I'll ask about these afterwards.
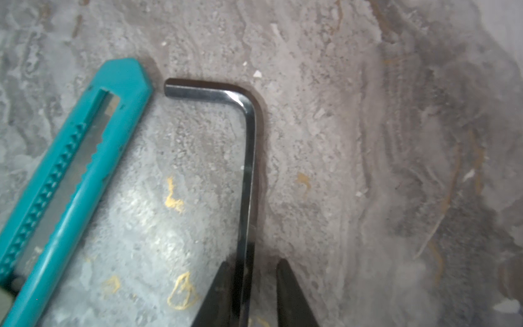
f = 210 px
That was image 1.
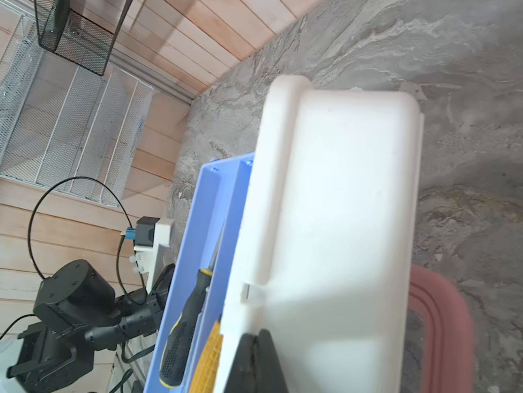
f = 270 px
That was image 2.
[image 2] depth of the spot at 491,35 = 0.247 meters
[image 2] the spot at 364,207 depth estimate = 0.088 meters
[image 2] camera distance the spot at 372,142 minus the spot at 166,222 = -0.266 meters
